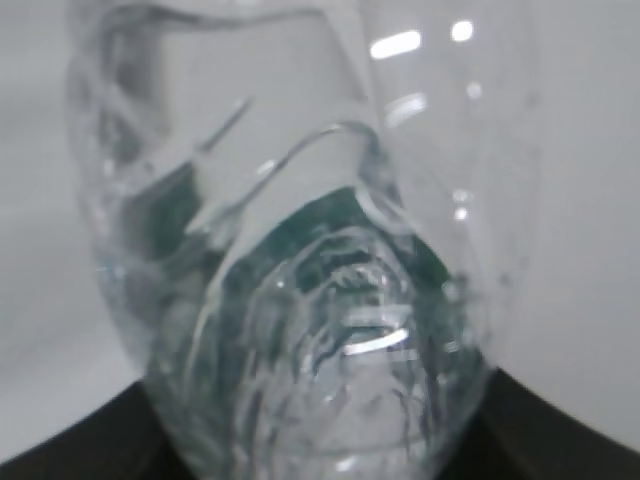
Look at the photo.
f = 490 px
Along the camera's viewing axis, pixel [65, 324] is 22.1cm out.
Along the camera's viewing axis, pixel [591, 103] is 28.8cm out.
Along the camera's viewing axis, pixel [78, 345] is 22.3cm out.
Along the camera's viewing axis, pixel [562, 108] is 29.2cm out.
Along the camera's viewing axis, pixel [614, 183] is 27.1cm out.
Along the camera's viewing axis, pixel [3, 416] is 20.7cm out.
